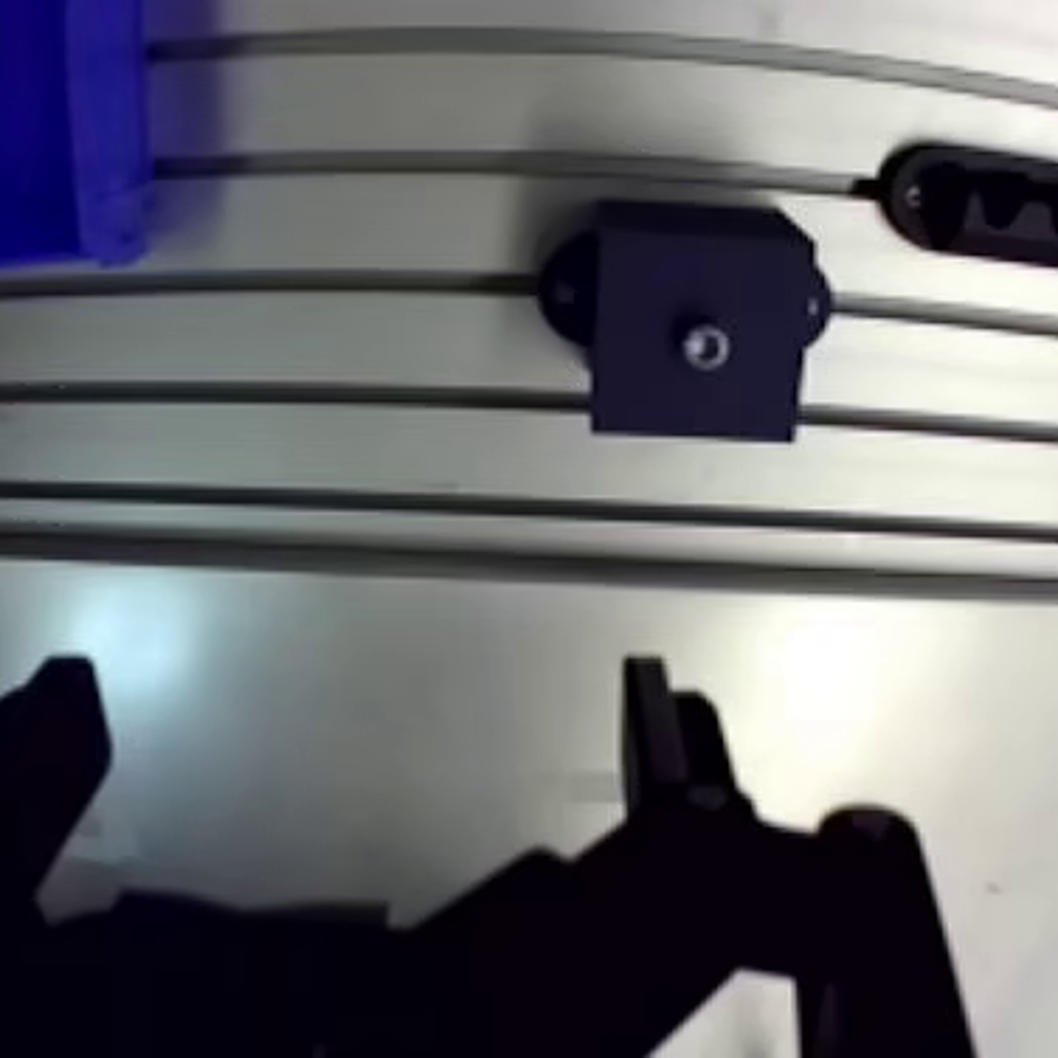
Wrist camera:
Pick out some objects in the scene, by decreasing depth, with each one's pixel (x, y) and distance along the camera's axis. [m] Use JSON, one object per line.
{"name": "black oval plastic part", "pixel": [569, 277], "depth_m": 0.415}
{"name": "dark blue square block", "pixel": [704, 316], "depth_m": 0.363}

